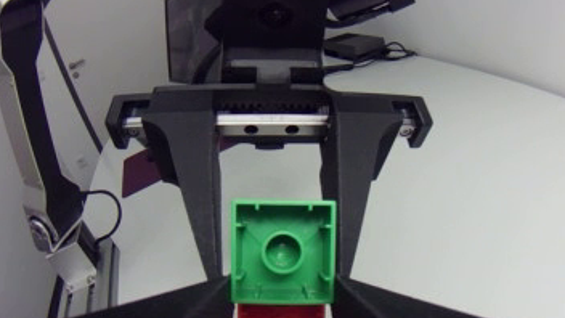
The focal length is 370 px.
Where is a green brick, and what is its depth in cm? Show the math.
Pixel: (281, 230)
Opposite edges: (282, 304), (284, 201)
Span in pixels = sqrt((284 - 282)^2 + (304 - 201)^2) = 103 px
True span: about 3.2 cm
Depth = focal length * true span / span in pixels = 370 * 3.2 / 103 = 11.5 cm
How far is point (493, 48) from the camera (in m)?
0.71
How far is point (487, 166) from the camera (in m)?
0.47
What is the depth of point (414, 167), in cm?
52.2
